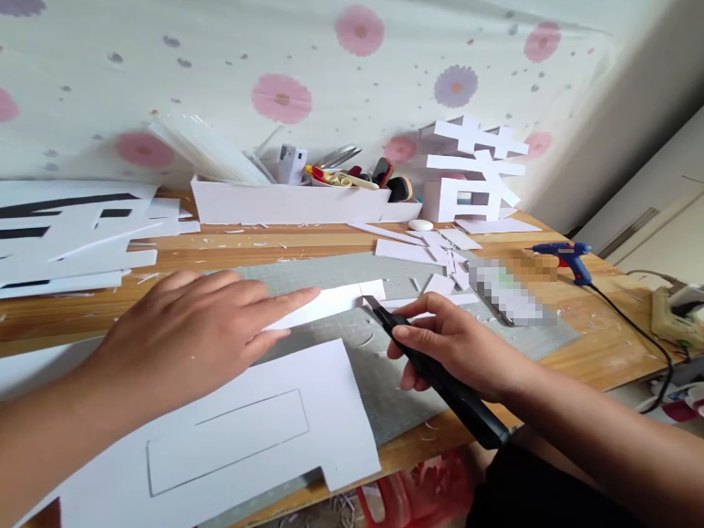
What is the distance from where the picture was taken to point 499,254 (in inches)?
21.07

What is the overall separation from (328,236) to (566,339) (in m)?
0.419

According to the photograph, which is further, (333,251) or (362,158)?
(362,158)

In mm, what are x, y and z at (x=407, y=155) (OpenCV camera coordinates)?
(124, -323, 597)

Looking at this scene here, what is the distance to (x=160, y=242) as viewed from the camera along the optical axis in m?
0.450

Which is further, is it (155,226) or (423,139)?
(423,139)

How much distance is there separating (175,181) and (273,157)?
18.9cm

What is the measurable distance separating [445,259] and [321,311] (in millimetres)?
286

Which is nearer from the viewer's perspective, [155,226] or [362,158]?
[155,226]

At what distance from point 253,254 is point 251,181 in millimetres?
148

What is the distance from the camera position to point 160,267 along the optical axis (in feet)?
1.352

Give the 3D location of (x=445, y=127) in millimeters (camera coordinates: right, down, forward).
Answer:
(175, -344, 487)

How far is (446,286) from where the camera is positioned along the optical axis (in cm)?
42.5

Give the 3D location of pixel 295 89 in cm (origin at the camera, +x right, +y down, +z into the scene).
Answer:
(-9.5, -38.8, 46.0)

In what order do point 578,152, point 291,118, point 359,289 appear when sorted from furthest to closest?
point 578,152 > point 291,118 > point 359,289

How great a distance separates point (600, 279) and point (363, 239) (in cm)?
49.1

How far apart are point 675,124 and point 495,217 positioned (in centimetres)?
63.3

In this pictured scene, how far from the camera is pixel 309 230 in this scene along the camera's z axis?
0.525 m

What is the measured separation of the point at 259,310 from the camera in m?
0.214

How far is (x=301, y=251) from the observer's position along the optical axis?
1.535 ft

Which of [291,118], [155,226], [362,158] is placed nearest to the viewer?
[155,226]

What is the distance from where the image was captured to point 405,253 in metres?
0.484

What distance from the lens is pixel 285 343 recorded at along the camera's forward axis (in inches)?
12.84
